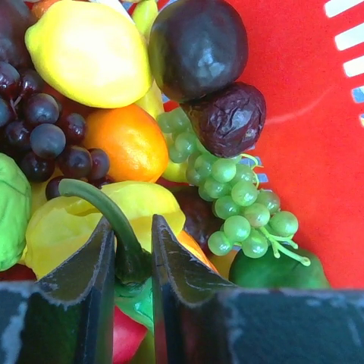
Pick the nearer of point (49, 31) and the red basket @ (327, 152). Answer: point (49, 31)
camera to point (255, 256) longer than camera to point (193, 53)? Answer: yes
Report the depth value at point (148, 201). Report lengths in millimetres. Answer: 182
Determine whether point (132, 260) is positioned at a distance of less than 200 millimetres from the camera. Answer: yes
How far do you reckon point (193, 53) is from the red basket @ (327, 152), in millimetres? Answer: 109
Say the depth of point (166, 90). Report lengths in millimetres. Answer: 209
